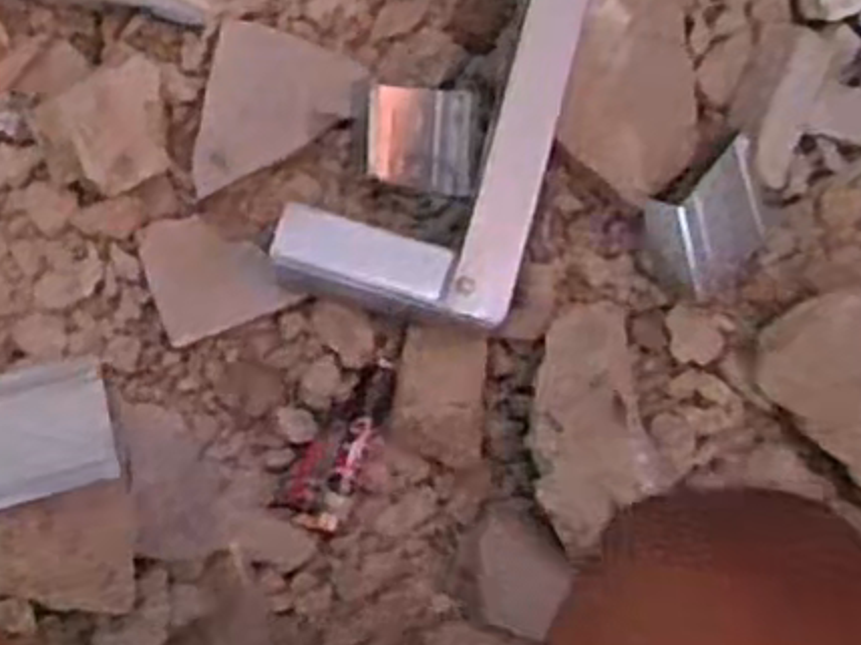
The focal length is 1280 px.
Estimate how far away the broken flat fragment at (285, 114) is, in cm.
82.4
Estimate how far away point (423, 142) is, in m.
0.831
